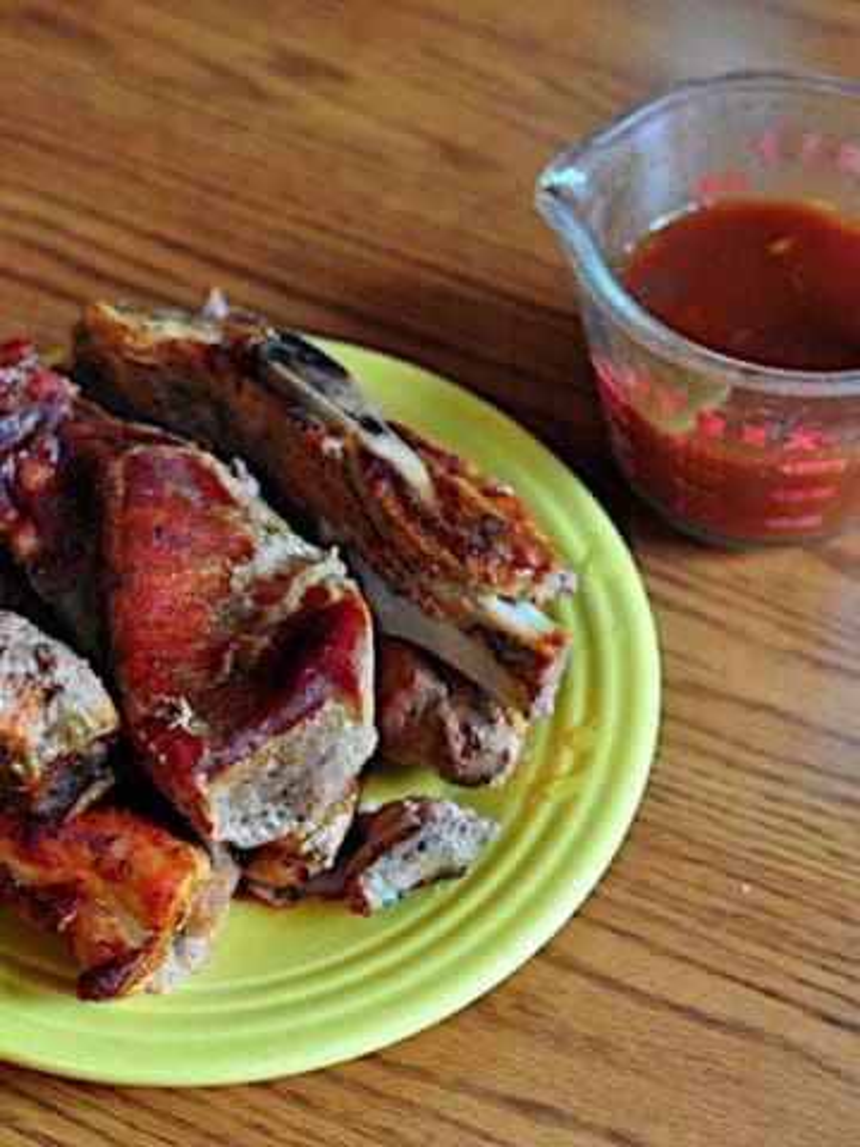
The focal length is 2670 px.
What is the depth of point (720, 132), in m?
0.825
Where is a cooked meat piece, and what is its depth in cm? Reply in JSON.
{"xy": [352, 486], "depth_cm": 69.4}
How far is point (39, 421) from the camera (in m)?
0.705
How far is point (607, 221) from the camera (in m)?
0.802
